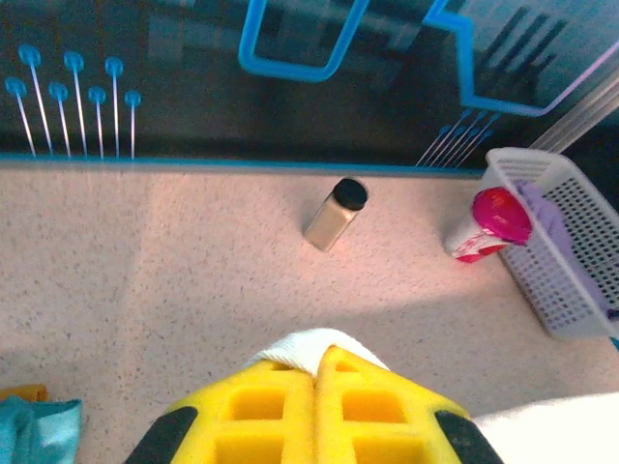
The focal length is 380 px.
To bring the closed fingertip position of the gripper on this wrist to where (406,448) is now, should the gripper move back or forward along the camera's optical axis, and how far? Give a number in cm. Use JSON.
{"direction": "back", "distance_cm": 3.5}

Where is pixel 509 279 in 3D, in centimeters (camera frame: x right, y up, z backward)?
(33.7, -8.2, -63.2)

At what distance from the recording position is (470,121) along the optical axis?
662 millimetres

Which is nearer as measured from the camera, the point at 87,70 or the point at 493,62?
the point at 87,70

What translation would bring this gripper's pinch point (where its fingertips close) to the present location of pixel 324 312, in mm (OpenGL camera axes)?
(17, -67, -376)

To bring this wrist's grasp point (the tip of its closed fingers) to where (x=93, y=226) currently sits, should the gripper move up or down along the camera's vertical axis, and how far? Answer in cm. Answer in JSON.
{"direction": "up", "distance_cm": 4.0}

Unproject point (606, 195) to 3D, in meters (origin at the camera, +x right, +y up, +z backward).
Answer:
(0.562, 0.068, -0.704)

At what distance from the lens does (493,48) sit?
21.05 inches

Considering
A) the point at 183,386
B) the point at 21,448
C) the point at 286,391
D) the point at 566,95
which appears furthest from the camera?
the point at 566,95

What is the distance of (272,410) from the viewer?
0.071 metres

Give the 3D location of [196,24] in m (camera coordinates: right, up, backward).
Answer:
(-0.117, 0.215, -0.388)

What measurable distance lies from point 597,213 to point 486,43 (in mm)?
407

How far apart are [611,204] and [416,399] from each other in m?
0.839

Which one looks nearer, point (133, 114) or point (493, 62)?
point (133, 114)

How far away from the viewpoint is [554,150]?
76.9 cm

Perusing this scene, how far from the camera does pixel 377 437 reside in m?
0.057

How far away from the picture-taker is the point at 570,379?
0.555 meters

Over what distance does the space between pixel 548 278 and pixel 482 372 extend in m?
0.182

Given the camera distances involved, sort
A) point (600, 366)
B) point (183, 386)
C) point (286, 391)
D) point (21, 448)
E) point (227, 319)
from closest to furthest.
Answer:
point (286, 391) < point (21, 448) < point (183, 386) < point (227, 319) < point (600, 366)

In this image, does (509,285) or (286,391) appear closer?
(286,391)

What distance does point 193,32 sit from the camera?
1.291 ft

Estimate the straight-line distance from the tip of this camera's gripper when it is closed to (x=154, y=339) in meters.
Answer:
0.336

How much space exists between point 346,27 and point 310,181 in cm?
22.4

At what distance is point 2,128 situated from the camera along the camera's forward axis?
1.370ft

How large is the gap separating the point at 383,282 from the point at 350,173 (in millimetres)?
205

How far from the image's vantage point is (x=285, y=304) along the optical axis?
1.493 ft

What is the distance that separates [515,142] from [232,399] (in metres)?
0.847
